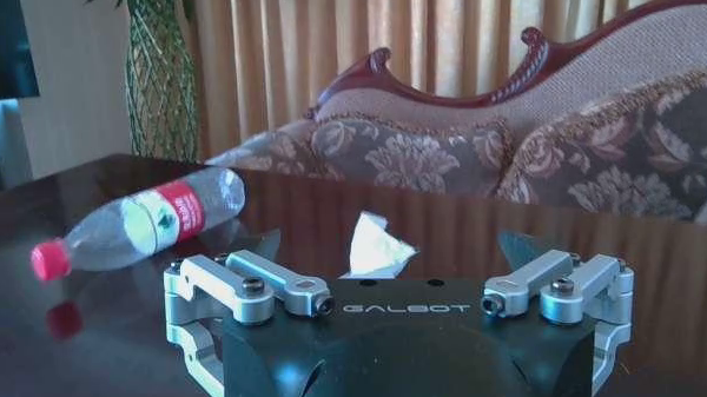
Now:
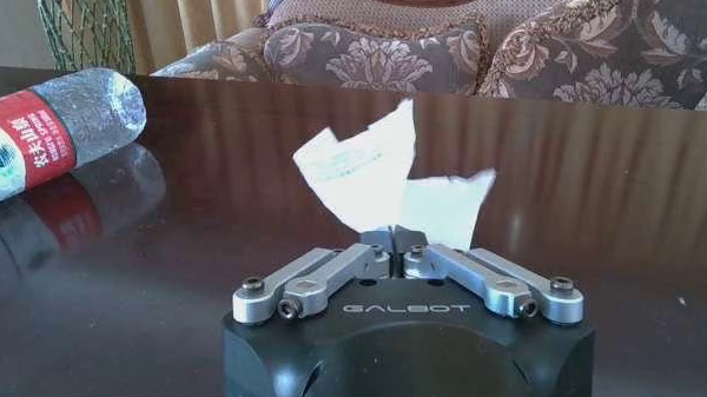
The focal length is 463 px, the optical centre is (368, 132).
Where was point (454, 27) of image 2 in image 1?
[480, 128]
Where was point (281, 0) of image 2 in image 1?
[328, 97]
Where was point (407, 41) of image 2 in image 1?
[437, 139]
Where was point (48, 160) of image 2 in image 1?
[191, 226]
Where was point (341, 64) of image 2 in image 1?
[378, 155]
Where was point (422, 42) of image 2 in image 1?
[451, 140]
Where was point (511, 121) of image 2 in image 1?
[494, 217]
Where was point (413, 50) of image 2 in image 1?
[442, 146]
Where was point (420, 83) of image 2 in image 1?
[448, 175]
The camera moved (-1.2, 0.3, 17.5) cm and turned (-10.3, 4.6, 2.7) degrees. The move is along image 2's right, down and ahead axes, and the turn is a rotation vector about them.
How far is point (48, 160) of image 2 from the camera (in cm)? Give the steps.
In image 1: (191, 226)
Lens distortion: small
Corrected for the turn = (191, 226) rotated by (10.3, -4.6, -2.7) degrees = (154, 152)
Shift in x = 154 - 48 = 106 px
Pixels from centre = 154 - 368 = -214 px
Depth = (focal length * move right - pixels from centre * move ahead) / shift = (463 * (-1.2) - (-214) * 17.5) / 106 = (-555.6 - (-3745)) / 106 = 3189.4 / 106 = 30.1 cm
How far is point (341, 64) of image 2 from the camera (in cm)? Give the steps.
In image 1: (378, 155)
Lens distortion: small
Corrected for the turn = (378, 155) rotated by (10.3, -4.6, -2.7) degrees = (340, 72)
Shift in y = 72 - 64 = 8 px, too small to triangulate
Estimated depth ≈ 140.2 cm
